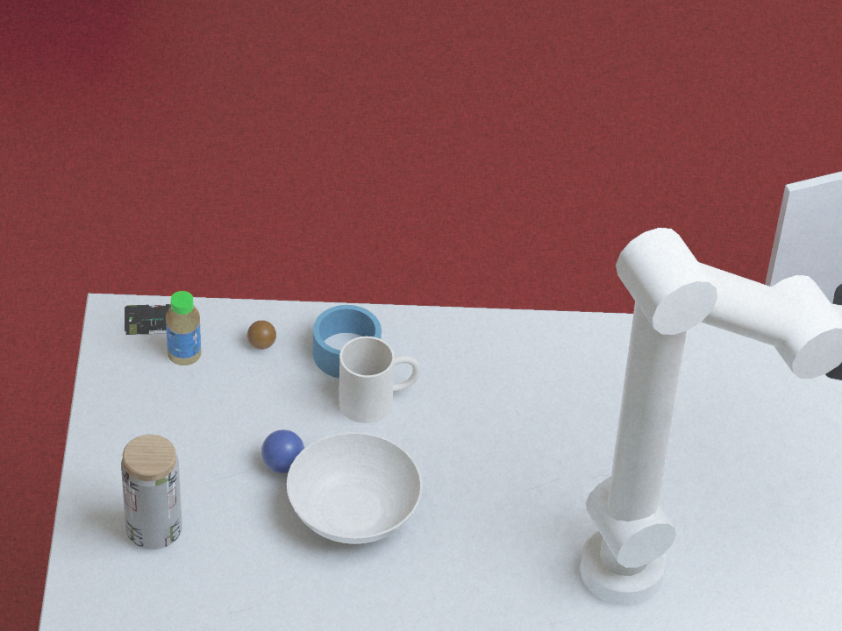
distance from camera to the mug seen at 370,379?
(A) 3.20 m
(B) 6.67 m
A
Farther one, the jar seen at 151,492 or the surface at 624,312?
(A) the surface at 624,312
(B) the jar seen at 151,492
A
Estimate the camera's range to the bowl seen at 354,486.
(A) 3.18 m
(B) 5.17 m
A
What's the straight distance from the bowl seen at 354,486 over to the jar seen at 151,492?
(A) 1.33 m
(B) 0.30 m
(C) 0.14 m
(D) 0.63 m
B
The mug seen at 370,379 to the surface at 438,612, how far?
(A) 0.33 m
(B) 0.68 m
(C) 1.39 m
A
